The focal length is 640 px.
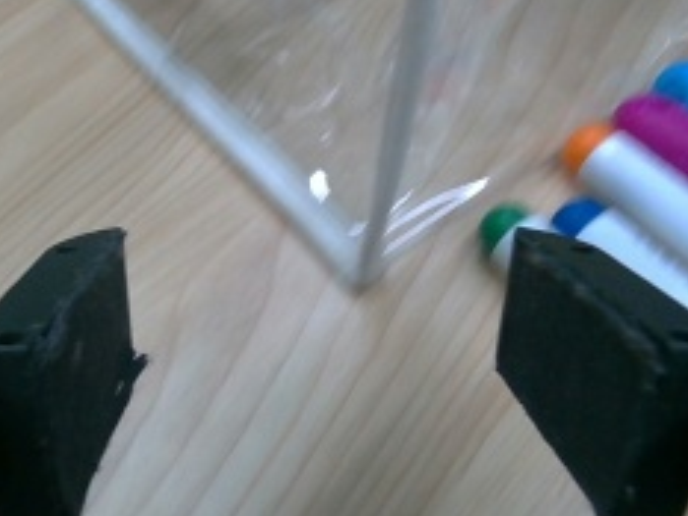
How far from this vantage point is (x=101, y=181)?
196mm

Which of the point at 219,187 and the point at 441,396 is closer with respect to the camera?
the point at 441,396

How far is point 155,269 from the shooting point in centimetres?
17.7

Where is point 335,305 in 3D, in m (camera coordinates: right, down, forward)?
(-0.003, 0.013, 0.169)

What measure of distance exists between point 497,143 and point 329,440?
0.341ft

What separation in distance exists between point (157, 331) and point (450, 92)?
0.119 meters

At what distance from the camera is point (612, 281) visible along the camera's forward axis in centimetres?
8.5

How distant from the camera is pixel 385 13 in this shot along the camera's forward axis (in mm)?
236

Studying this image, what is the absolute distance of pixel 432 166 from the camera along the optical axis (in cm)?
19.4

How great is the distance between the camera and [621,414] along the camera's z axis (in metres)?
0.075

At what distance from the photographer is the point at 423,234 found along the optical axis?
0.590 ft

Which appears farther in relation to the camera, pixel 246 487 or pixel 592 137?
pixel 592 137

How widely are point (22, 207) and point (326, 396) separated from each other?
11.3 cm

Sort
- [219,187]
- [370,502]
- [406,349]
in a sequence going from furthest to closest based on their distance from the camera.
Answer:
[219,187]
[406,349]
[370,502]

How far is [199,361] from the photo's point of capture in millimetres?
161

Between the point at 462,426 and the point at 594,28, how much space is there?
0.150 metres

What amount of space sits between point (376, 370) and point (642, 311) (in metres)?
0.088

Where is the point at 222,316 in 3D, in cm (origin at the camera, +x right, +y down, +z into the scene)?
(-3.2, 1.6, 16.8)

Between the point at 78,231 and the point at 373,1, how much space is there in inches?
5.34

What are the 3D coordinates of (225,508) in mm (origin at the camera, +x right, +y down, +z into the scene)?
(-27, 57, 140)

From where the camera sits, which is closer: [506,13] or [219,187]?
[219,187]

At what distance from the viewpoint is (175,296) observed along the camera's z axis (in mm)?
172

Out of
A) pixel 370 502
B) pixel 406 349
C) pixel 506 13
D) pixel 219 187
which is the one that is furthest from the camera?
pixel 506 13
